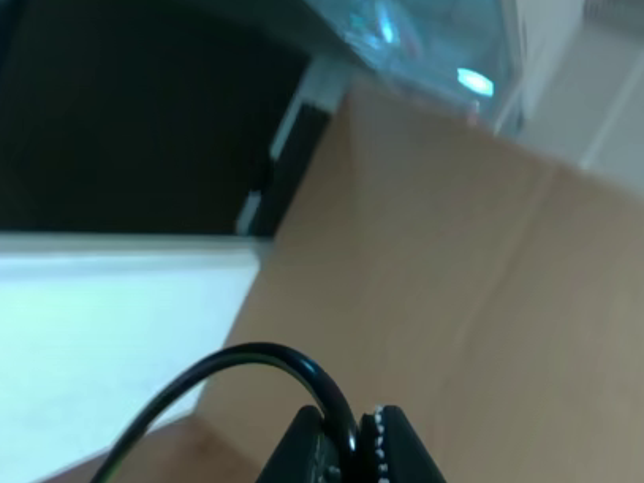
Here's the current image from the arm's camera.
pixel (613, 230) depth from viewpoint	31.1 inches
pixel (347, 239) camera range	38.0 inches
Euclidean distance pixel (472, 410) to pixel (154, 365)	21.8 inches
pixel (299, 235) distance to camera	39.7 inches
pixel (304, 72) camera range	37.3 inches
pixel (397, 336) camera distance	36.4 inches
